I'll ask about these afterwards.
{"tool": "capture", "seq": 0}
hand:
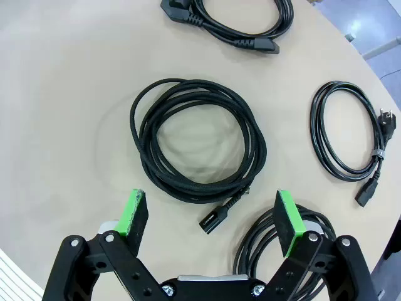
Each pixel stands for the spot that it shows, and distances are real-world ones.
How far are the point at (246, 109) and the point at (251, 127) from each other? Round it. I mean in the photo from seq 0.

That's roughly 2 cm.

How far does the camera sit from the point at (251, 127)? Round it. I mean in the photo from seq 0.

Its depth is about 25 cm.

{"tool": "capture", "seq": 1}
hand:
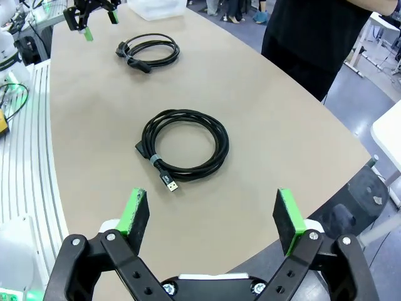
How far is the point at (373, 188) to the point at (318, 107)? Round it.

~77 cm

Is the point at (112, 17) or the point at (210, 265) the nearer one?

The nearer one is the point at (210, 265).

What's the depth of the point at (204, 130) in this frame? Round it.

I'd estimate 42 cm.

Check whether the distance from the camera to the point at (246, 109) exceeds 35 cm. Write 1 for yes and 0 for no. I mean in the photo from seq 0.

0

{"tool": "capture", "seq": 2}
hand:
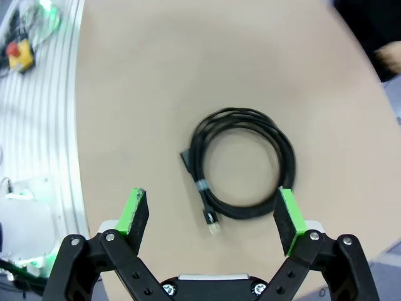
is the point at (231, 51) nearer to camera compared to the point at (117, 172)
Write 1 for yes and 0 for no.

0

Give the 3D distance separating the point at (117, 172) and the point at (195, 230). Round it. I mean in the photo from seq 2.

Roughly 14 cm in a straight line.

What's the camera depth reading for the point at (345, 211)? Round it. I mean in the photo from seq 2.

That's 30 cm.

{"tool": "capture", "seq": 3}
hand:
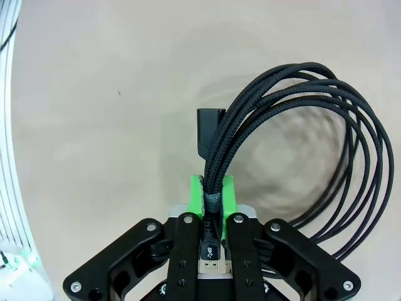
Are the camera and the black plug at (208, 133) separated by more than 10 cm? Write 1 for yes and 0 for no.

1

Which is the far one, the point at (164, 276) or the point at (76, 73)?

The point at (164, 276) is the more distant one.

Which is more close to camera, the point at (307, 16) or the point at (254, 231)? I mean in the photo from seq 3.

The point at (254, 231), by the look of it.

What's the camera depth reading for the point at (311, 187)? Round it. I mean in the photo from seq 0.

It's 28 cm away.

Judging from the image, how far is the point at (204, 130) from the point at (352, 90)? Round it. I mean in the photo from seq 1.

About 263 cm apart.

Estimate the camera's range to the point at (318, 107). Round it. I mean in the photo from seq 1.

I'd estimate 49 cm.

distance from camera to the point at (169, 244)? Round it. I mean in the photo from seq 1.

Depth: 30 cm.

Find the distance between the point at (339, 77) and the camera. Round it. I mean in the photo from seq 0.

The camera is 29 cm from the point at (339, 77).

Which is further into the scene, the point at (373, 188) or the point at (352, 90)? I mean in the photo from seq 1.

It would be the point at (352, 90).

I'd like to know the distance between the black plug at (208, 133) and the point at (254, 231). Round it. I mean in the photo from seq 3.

They're about 7 cm apart.

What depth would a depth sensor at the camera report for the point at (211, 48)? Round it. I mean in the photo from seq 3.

I'd estimate 17 cm.

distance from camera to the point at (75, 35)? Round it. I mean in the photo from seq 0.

23 cm from the camera.

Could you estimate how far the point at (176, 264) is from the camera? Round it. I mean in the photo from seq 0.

It's 24 cm away.

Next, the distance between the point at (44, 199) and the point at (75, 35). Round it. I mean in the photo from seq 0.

I'd say 21 cm.

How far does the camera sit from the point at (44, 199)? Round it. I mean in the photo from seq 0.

Roughly 22 cm.

